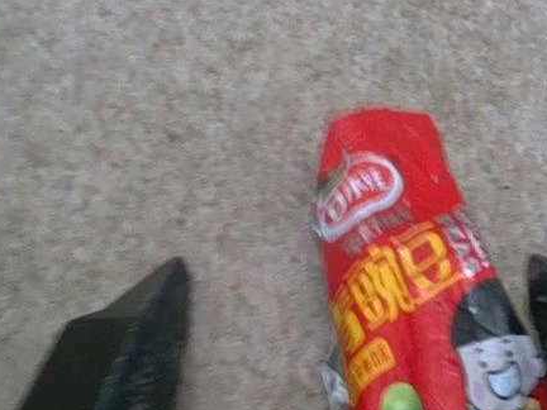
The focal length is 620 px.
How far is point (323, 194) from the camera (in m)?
0.14
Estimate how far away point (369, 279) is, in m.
0.13
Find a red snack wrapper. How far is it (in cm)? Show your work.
Position in the image: (445, 404)
Edge pixels: (325, 370), (526, 330)
Apparent span = √((526 - 325)² + (370 - 330)²) = 205 px
Actual span ≈ 4.3 cm
Depth = focal length · actual span / apparent span = 620 · 4.3 / 205 = 13.0 cm
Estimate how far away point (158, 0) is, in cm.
16.4
